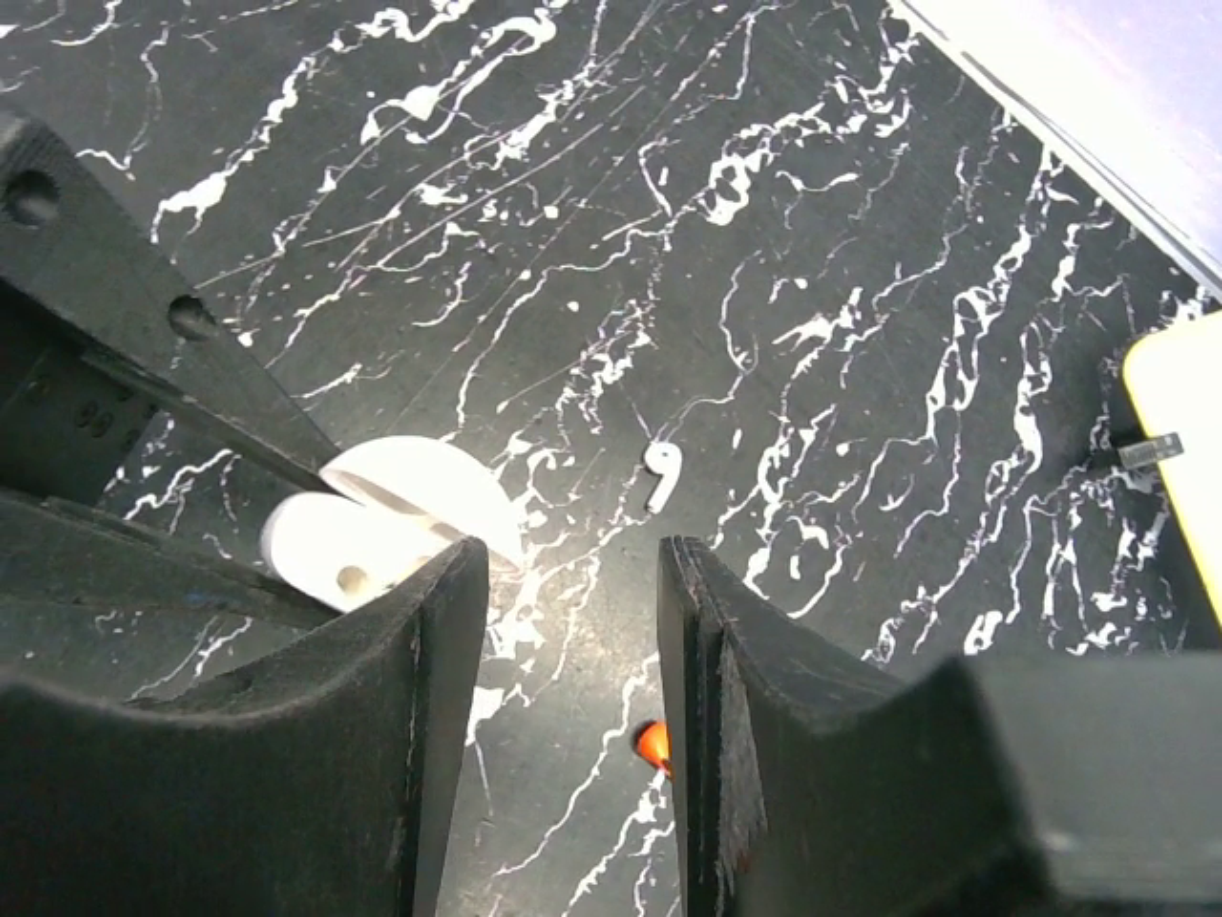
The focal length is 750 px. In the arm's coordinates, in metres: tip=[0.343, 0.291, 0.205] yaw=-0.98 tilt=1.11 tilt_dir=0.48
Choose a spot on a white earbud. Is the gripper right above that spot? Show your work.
White earbud: pixel (663, 459)
Where the gripper would land: (486, 595)
Error right in the image ≈ 0.079 m
Error up in the image ≈ 0.064 m
Image right, in the arm's axes = (cos(yaw), sin(yaw)) = (cos(-0.98), sin(-0.98)) = (0.557, -0.830)
Image up, in the arm's axes = (-sin(yaw), cos(yaw)) = (0.830, 0.557)
Move = error right × image right + error up × image up = 0.079 × (0.557, -0.830) + 0.064 × (0.830, 0.557) = (0.097, -0.030) m
New position = tip + move = (0.343, 0.291) + (0.097, -0.030) = (0.440, 0.261) m
Distance to move = √(0.097² + (-0.030)²) = 0.102 m
Lined up (within 0.02 m)? 0.102 ≥ 0.02, so no
